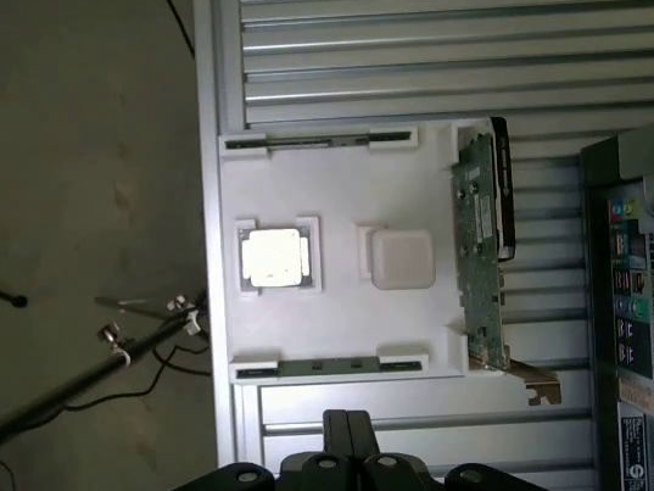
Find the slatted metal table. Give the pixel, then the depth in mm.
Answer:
[409, 18], 379 mm

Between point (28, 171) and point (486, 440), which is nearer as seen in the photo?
point (486, 440)

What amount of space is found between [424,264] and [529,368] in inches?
4.52

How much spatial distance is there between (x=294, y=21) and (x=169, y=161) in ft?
3.102

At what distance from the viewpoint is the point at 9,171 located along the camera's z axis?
1260mm

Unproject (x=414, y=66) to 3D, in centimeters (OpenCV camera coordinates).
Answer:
(6.9, -14.1, 37.9)

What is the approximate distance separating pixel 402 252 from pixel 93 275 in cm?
121.9

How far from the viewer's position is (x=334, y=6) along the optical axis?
379 mm

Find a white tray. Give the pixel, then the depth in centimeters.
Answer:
(336, 202), 37.0 centimeters

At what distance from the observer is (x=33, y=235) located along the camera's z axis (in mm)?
1256

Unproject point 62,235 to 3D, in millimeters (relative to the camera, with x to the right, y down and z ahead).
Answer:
(-709, -26, 1254)

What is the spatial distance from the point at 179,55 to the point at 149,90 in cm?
12.3

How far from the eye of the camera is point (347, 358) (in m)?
0.368

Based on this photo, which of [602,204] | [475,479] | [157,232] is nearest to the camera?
[475,479]

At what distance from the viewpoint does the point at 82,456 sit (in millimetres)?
1253

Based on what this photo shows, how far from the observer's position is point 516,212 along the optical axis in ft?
1.248

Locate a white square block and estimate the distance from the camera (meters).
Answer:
(401, 260), 0.228 meters

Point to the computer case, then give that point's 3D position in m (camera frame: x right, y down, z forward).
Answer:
(653,311), at (0.214, 0.043, 0.319)

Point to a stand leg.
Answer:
[44,397]

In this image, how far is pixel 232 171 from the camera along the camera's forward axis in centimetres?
37.0

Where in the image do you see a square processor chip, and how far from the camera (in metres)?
(275, 258), 0.357 metres

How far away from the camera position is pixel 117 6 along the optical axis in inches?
49.28

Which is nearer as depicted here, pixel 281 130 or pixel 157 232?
pixel 281 130
